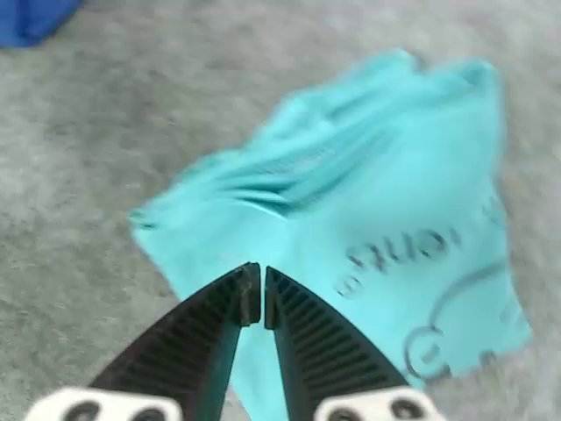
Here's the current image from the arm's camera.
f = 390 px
Query: From the viewpoint of this shot, is the desk seen at (88, 132) under 8 cm away? Yes or no?
Result: no
Query: How far is the surface at (115, 150) from where the picture was taken?
Result: 18.1 cm
Query: From where this photo was taken, how far away is the surface at (525, 25)?
Result: 16.9 cm
Query: closer to camera: the surface at (135, 117) or the surface at (156, 354)?
Result: the surface at (156, 354)
Query: The surface at (35, 37) is how far from the camera?
Result: 16.1 cm
Query: At what distance from the camera does the surface at (254, 306) appear?
Result: 12.4 cm
Query: How far from the camera would you say the surface at (236, 35) is?
Result: 16.7 cm
